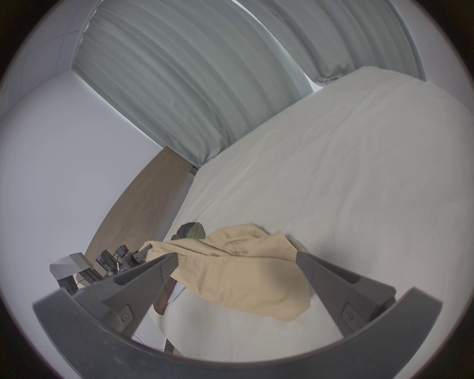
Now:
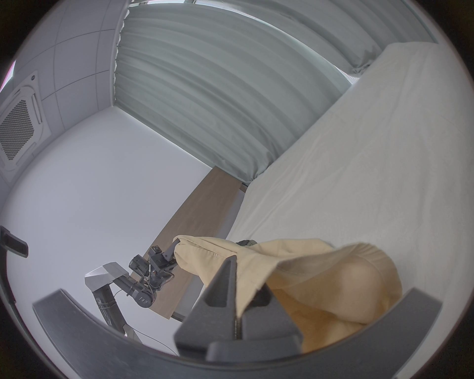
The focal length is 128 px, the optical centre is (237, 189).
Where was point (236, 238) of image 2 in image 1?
[183, 221]
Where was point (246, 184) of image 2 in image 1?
[196, 167]
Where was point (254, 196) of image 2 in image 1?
[203, 180]
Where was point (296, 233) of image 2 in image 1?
[235, 216]
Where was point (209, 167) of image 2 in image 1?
[160, 147]
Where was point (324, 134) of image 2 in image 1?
[274, 131]
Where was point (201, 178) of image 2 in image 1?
[150, 157]
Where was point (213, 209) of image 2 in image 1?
[161, 191]
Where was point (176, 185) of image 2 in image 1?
[123, 164]
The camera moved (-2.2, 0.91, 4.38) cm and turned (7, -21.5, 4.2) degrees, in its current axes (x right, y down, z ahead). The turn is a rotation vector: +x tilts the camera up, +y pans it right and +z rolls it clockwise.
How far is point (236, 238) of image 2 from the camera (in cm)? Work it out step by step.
In image 1: (183, 221)
Lens distortion: small
Corrected for the turn = (183, 221) rotated by (-7, 21.5, -4.2) degrees = (236, 237)
Parallax in y = 237 − 238 = -1 px, too small to triangulate
Depth ≈ 83.3 cm
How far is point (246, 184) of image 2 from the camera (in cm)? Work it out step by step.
In image 1: (196, 167)
Lens distortion: small
Corrected for the turn = (196, 167) rotated by (-7, 21.5, -4.2) degrees = (245, 185)
Parallax in x = 245 − 246 = -1 px, too small to triangulate
Depth ≈ 155.2 cm
